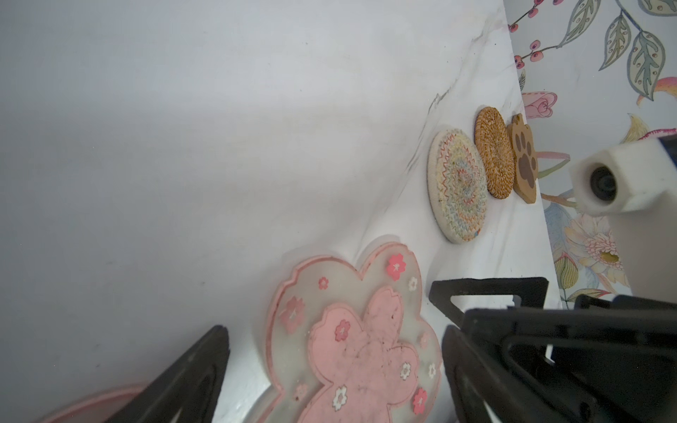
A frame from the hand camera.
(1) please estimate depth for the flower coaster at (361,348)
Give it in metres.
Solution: Estimated at 0.141 metres.
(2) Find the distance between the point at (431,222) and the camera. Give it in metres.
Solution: I'd say 0.199 metres.
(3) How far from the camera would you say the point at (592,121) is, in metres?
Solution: The camera is 0.395 metres from the point at (592,121).
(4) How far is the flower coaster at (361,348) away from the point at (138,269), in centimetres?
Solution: About 11.8 centimetres apart.
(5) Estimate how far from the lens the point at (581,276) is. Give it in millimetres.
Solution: Maybe 452 millimetres.
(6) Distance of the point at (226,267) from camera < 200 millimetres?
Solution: Yes.
